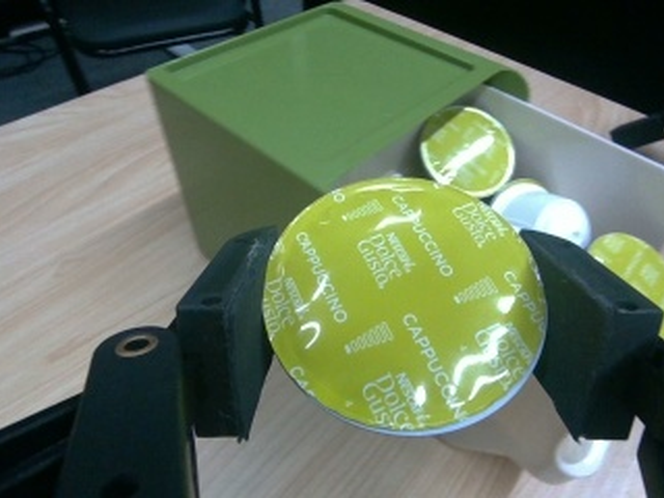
larger camera distance pixel (57, 129) or pixel (293, 32): Pixel (57, 129).
pixel (507, 79) distance from viewpoint: 23.1 centimeters.
pixel (635, 223) depth estimate: 21.9 centimeters.
pixel (496, 171) z-depth: 23.7 centimeters.
pixel (635, 223) / pixel (507, 79) distance: 9.9 centimeters.
camera-to-pixel (596, 167) distance: 22.0 centimeters.
depth of pixel (204, 173): 23.3 centimeters.
